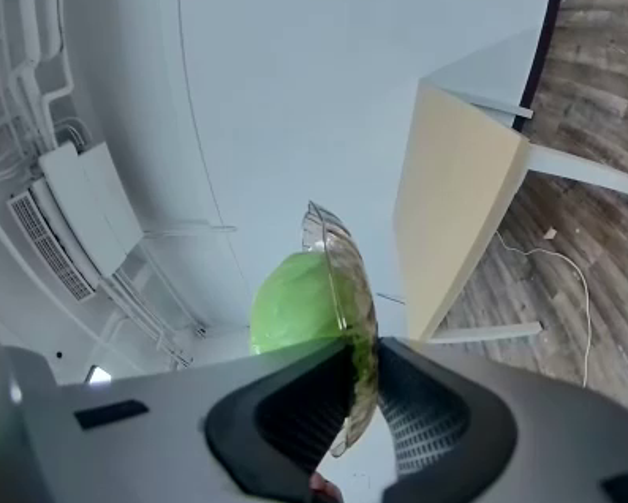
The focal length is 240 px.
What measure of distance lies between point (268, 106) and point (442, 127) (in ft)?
3.280

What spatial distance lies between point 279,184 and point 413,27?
49.75 inches

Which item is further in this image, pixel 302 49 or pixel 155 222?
pixel 155 222

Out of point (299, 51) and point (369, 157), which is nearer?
point (299, 51)

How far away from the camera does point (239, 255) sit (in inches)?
89.54

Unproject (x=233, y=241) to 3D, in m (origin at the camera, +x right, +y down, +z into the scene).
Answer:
(-0.722, -0.084, 2.143)

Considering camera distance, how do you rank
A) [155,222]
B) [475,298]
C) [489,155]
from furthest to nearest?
[155,222]
[475,298]
[489,155]

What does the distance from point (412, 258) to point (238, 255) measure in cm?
167.0

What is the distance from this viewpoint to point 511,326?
94.1 cm

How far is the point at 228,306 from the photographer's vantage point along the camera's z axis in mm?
3025

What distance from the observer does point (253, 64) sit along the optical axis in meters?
1.095

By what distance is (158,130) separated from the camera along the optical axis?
4.783 feet

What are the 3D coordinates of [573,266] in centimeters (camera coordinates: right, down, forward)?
(116.7, 10.7, 70.7)

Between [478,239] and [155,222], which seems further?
[155,222]

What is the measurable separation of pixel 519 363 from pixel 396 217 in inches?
48.44

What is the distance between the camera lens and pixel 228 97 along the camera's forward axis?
1.250m

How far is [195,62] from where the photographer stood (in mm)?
1113

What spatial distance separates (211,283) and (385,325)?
214.0 centimetres

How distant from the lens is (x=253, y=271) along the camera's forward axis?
7.943 ft

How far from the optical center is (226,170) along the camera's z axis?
1.622 m

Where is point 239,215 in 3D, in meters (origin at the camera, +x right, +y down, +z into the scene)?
(-0.601, -0.277, 1.914)

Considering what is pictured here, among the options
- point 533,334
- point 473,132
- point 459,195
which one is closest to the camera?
point 473,132

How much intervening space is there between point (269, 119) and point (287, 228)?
2.835 feet
